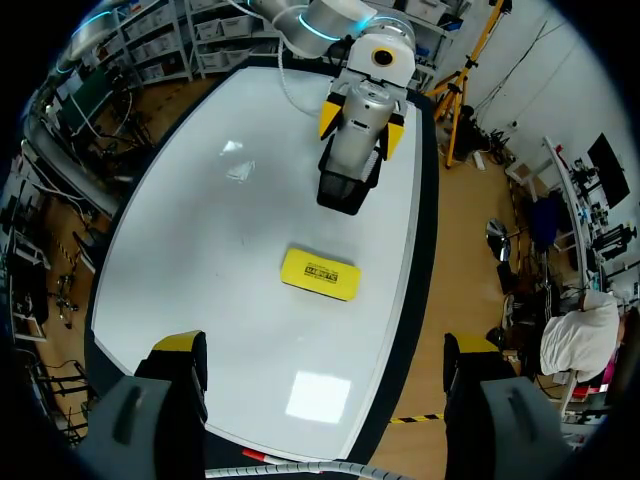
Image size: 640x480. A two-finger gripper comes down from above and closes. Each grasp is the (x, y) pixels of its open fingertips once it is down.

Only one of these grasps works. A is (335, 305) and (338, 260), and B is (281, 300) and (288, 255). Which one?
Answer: A

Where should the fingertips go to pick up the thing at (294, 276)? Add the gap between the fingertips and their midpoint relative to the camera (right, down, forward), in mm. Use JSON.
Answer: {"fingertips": [[312, 299], [326, 255]], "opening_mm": 70, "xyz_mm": [-8, 47, 306]}

